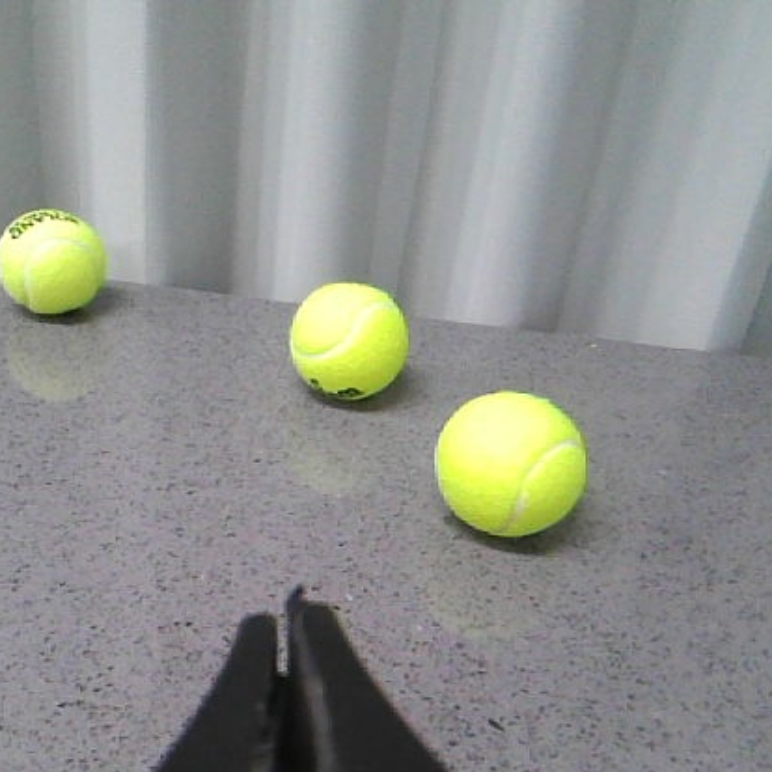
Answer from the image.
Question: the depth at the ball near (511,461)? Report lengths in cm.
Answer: 40 centimeters.

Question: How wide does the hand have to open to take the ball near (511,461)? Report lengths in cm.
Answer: 7 centimeters.

